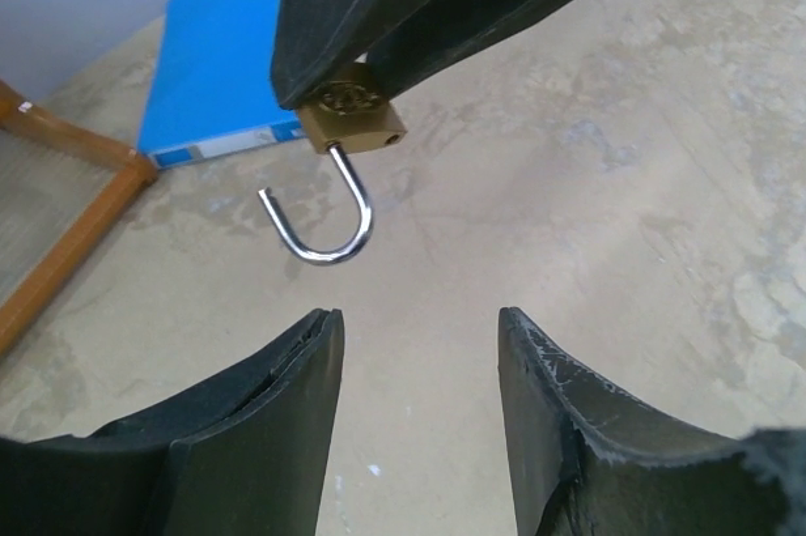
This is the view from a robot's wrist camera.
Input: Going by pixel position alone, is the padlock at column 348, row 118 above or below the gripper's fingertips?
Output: In the picture, the padlock at column 348, row 118 is above the gripper's fingertips.
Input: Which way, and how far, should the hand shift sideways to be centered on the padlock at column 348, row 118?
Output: Just about 2.5 cm left.
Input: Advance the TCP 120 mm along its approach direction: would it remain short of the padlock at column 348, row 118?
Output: no
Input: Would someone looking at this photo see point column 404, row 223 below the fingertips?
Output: No.
